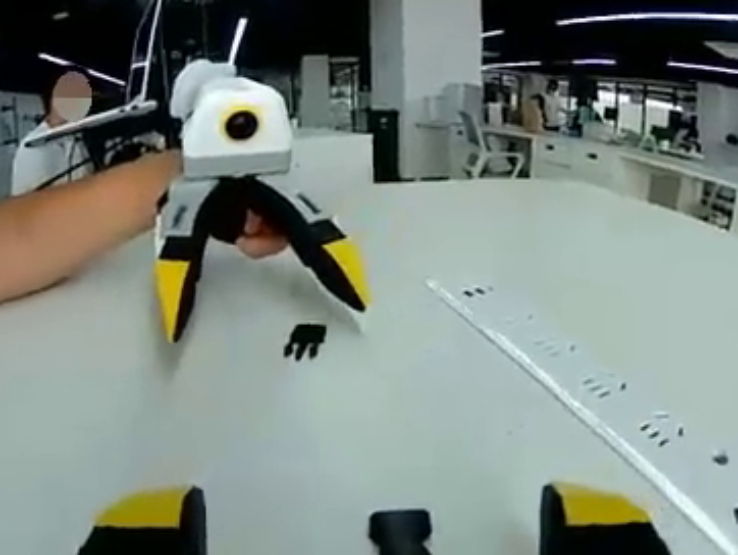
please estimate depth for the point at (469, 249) 40.6 cm
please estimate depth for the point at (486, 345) 24.1 cm
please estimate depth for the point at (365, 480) 15.0 cm
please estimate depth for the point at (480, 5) 433.9 cm
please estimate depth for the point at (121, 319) 28.2 cm
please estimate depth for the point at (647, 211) 61.1 cm
